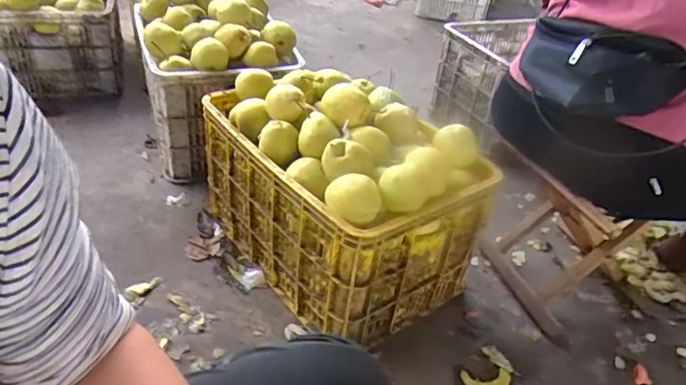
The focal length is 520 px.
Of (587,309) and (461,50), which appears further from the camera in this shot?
(461,50)

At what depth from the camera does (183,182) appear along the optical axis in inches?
53.05

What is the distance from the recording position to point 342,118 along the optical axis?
3.157 ft

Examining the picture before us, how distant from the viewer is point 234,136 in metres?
0.998

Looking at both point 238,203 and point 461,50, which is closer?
point 238,203

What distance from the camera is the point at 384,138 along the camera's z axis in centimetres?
95.8

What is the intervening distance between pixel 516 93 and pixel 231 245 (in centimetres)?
67.3

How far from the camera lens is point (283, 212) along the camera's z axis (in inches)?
37.12

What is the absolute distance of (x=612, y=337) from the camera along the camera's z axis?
107.5cm

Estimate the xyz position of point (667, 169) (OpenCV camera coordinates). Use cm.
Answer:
(62.0, -4.4, 100.3)

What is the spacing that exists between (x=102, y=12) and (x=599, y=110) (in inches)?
54.36

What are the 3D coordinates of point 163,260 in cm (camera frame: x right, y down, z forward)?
(-38.6, 14.7, 112.7)

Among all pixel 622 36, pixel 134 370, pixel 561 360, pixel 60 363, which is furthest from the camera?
pixel 561 360

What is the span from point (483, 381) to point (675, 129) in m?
0.524

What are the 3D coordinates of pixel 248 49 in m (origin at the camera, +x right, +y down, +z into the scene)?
(-0.231, -0.351, 1.285)

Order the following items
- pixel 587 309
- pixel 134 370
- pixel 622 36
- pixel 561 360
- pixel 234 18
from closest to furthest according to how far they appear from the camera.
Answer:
1. pixel 134 370
2. pixel 622 36
3. pixel 561 360
4. pixel 587 309
5. pixel 234 18

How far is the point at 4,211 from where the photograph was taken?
241 millimetres

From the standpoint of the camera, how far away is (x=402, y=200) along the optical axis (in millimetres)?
849

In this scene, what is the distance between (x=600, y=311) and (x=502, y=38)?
3.317 ft

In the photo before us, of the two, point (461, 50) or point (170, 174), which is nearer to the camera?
point (170, 174)

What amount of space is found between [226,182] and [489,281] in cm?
62.0

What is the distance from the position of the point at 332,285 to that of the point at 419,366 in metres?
0.234

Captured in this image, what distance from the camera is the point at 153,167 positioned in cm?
139.8
